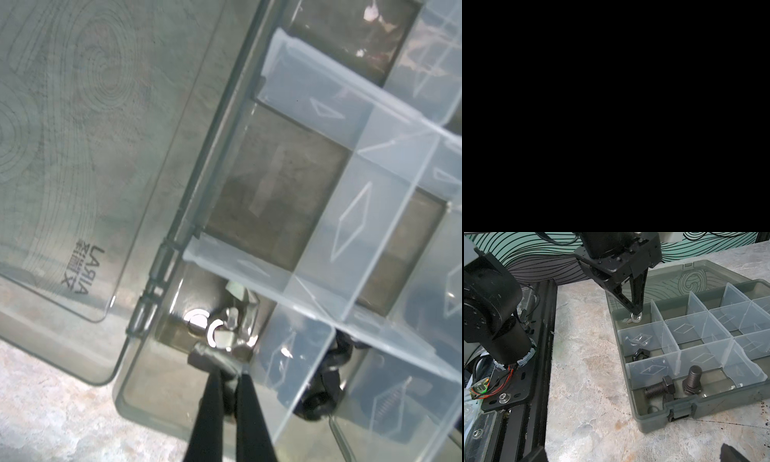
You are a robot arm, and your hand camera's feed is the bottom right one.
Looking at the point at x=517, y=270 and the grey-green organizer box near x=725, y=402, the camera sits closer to the grey-green organizer box near x=725, y=402.
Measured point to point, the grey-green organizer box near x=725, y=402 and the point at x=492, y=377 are 34.5cm apart.
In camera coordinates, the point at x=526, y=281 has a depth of 56.0cm.
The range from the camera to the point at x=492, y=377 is 30.0cm.
